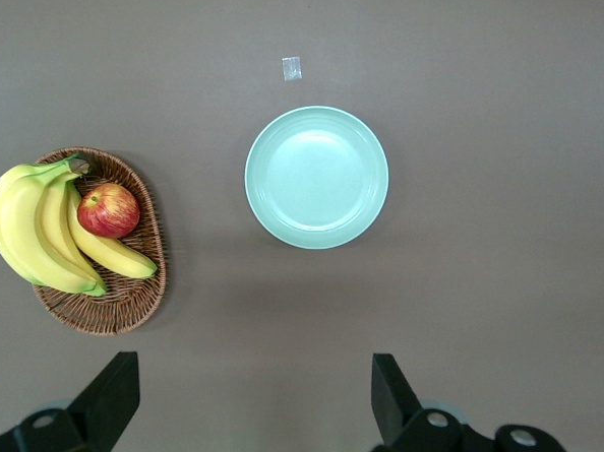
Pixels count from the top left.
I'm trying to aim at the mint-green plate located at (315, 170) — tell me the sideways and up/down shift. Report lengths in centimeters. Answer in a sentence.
I'd say 5.8 cm to the right and 8.7 cm up.
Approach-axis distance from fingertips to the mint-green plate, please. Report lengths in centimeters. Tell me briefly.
Approx. 40.4 cm.
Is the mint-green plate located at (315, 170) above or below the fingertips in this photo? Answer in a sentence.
The mint-green plate located at (315, 170) appears above the fingertips in the photo.
